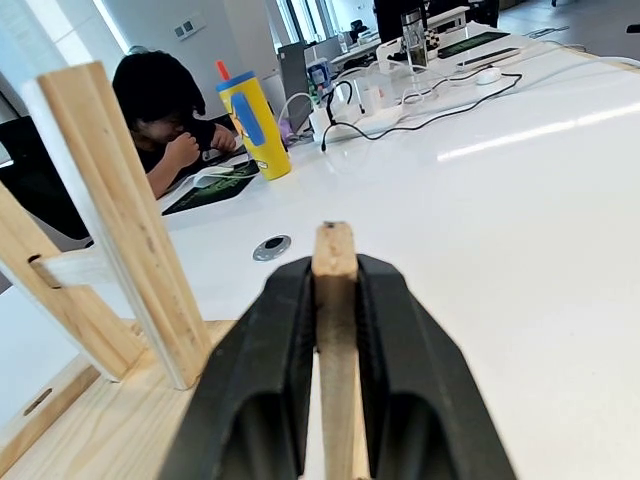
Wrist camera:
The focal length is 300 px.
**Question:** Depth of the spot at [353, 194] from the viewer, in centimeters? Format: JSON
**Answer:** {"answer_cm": 46.6}

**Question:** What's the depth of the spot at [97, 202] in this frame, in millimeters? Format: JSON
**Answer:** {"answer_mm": 159}

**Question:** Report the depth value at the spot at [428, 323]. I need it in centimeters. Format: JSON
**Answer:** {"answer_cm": 6.8}

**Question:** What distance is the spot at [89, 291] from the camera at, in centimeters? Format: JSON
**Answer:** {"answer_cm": 26.7}

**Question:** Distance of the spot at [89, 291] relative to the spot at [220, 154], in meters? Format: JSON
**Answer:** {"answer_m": 0.974}

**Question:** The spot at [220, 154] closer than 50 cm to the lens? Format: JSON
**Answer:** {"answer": false}

